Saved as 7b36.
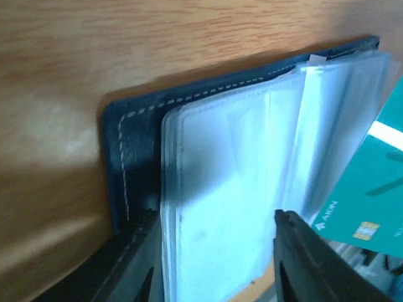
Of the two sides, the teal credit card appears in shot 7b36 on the right.
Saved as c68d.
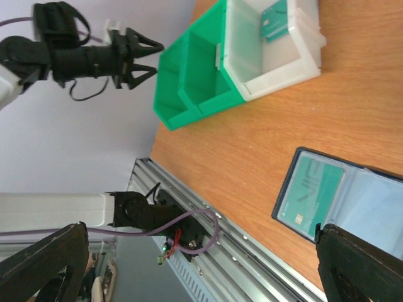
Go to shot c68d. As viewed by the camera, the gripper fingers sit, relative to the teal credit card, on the left.
